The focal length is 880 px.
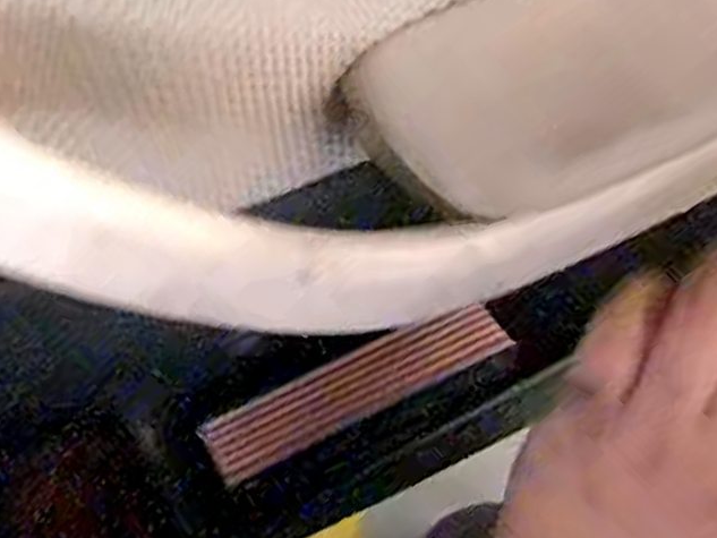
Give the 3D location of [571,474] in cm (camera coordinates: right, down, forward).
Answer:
(6.5, 6.4, 28.3)

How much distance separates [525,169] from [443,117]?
0.03 metres

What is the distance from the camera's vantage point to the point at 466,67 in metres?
0.31

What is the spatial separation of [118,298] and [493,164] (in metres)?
0.14

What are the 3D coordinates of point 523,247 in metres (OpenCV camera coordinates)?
(0.056, -0.008, 0.313)

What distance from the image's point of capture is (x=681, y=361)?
10.49 inches

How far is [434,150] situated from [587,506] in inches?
4.90

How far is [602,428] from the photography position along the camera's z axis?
276 millimetres

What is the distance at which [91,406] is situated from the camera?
453 millimetres

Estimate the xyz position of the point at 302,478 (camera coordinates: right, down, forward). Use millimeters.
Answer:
(-32, 117, 491)

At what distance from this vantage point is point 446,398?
1.629 feet

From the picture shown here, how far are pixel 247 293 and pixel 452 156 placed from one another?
0.287 feet

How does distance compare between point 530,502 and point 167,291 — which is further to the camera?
point 530,502

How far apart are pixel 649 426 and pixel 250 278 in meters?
0.12

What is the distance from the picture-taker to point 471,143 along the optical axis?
30.6 cm

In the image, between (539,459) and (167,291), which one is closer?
(167,291)

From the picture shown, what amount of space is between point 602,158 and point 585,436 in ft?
0.32

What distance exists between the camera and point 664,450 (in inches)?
10.50

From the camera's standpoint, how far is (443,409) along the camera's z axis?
0.50 metres

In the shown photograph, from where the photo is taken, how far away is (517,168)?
308mm
